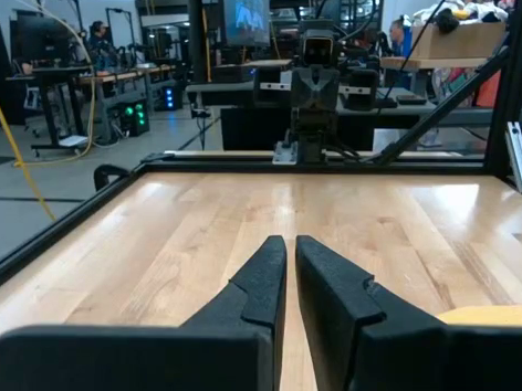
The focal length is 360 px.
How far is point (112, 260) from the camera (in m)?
0.456
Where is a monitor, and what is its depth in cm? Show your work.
Position in the image: (45, 35)
Edges: (40, 59), (45, 18)
Size in the image = √((45 − 40)² + (59 − 18)²) = 41 px
Physical size ≈ 45.0 cm
Depth = focal length × physical size ÷ size in the image = 360 × 45.0 ÷ 41 = 395.1 cm
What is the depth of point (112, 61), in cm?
489.7
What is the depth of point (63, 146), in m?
4.099
